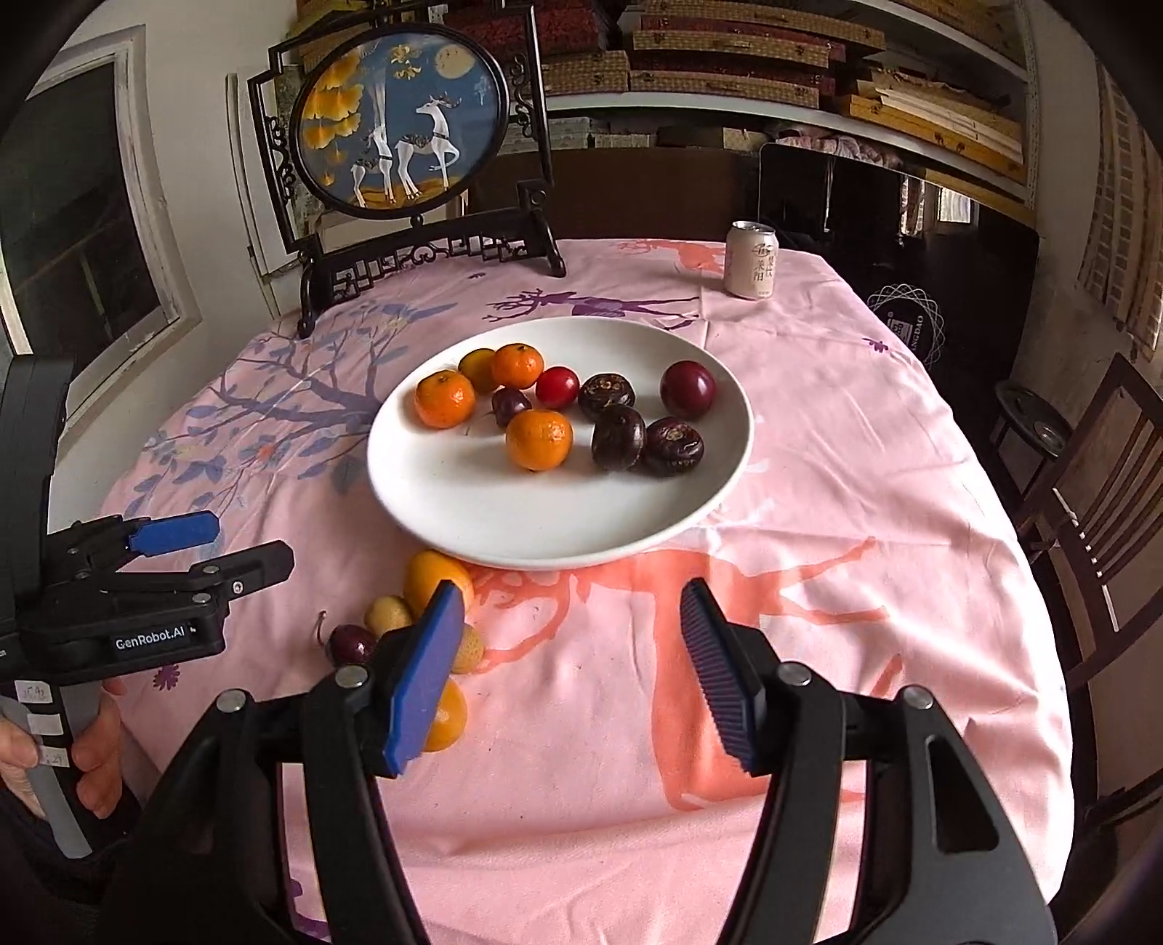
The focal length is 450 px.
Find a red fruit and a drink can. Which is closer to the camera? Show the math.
Red fruit: pixel (688, 385), depth ≈ 29.0 cm
Drink can: pixel (753, 247), depth ≈ 43.9 cm
Comparison: 29.0 < 43.9
Closer to the camera: red fruit
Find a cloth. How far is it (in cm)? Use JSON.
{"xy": [587, 808], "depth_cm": 14.6}
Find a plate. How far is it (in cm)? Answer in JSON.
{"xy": [454, 487], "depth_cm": 27.7}
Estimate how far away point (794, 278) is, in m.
0.53
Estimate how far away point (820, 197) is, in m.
0.86
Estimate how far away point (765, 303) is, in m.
0.46
